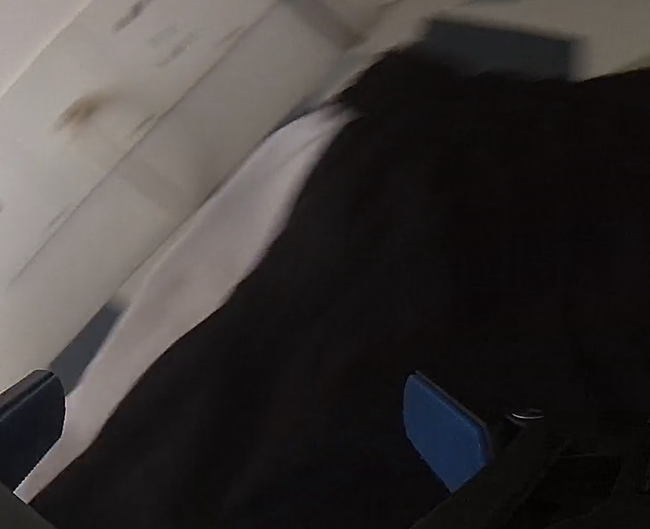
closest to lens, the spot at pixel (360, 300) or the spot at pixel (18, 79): spot at pixel (360, 300)
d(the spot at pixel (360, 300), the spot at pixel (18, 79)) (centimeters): 27.8
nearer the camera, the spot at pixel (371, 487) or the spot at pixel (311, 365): spot at pixel (371, 487)
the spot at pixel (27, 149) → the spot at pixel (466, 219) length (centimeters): 30.2
